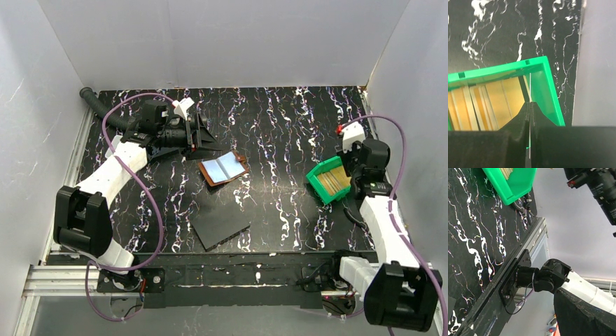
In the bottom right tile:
Please tell me the depth of the surface at column 508, row 179 as seen from the camera. [cm] Round it. Format: JSON -> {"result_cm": 54}
Along the viewing direction, how far away is the surface at column 511, row 330? [cm] Round it. Format: JSON -> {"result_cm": 64}
the surface at column 546, row 298 or the surface at column 500, row 270 nearer to camera
Format: JSON -> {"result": "surface at column 500, row 270"}
Estimate the camera's range to the surface at column 463, row 244. [cm] Round it. Format: JSON -> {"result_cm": 42}
What's the distance to the surface at column 504, row 244 from the camera position? [cm] Round it. Format: JSON -> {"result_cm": 58}
Distance between the surface at column 500, row 270 and the surface at column 463, row 244 please
[cm] Round it. Format: JSON -> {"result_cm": 17}
Work out how far the surface at column 546, row 298 is from the surface at column 608, row 187. [cm] Round it. Format: JSON -> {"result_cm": 60}
I want to know how far the surface at column 608, row 187 is from the camera. [cm] Round it. Format: JSON -> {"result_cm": 43}
